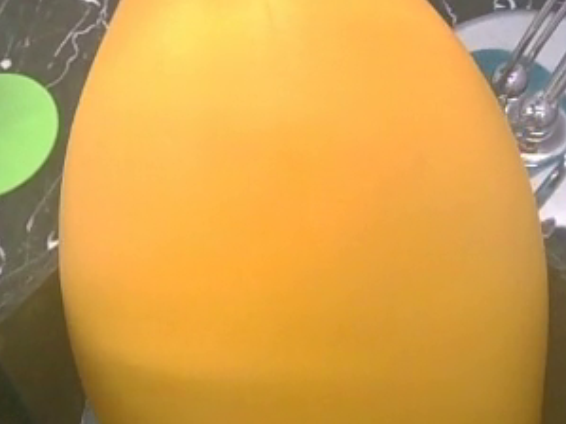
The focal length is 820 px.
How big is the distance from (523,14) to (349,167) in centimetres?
36.1

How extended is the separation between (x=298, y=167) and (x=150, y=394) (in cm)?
3.5

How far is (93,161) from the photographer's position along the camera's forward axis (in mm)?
99

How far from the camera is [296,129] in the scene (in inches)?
3.42

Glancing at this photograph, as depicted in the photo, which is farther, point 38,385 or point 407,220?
point 38,385

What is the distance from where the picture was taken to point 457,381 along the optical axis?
98 mm

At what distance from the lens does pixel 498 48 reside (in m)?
0.41

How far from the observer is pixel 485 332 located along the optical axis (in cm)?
9.8

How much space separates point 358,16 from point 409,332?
3.6 centimetres

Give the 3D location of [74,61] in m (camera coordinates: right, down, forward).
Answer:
(-0.116, -0.084, 0.459)

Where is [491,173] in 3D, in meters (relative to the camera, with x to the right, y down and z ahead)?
(0.025, -0.005, 0.097)

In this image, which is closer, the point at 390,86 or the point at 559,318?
the point at 390,86

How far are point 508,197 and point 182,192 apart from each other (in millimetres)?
40

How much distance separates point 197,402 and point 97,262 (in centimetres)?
2.0

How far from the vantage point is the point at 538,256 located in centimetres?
11.1

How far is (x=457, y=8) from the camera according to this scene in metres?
0.44

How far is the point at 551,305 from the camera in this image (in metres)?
0.12

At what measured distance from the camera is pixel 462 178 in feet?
0.31

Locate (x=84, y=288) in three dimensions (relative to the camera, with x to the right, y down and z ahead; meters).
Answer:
(-0.025, 0.009, 0.105)

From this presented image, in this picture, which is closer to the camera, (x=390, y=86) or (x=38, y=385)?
(x=390, y=86)

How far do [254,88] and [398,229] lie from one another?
2.2cm
